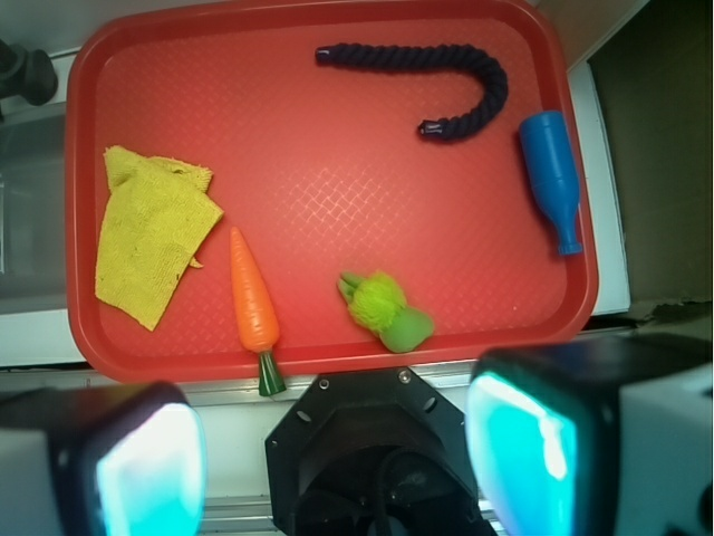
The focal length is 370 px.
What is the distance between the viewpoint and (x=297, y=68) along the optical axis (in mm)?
301

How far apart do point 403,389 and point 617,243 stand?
0.23 meters

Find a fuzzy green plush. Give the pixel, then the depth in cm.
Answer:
(385, 309), 25.6 cm

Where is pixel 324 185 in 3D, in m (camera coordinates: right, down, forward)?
(-0.012, -0.069, 0.293)

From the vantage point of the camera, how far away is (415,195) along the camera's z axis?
0.29 metres

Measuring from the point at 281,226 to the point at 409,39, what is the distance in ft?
0.64

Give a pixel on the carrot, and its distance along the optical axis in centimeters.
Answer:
[253, 299], 26.6 centimeters

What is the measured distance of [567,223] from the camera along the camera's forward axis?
0.913 feet

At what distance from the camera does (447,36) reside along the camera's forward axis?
30.8 centimetres

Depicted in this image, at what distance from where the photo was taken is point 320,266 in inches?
11.36

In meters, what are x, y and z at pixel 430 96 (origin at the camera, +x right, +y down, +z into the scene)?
(0.076, -0.148, 0.303)

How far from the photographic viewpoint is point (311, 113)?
0.978ft

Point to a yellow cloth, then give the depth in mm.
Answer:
(151, 235), 271 mm

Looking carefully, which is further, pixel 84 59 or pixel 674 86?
pixel 84 59

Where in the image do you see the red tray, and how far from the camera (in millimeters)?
[325,190], 293 millimeters

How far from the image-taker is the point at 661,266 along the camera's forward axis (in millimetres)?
273

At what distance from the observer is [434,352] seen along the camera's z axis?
0.27 meters

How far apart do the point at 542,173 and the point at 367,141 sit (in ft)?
0.46

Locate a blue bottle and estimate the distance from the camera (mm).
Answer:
(552, 180), 277 mm

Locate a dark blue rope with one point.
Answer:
[449, 56]

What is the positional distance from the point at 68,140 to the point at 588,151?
436 millimetres
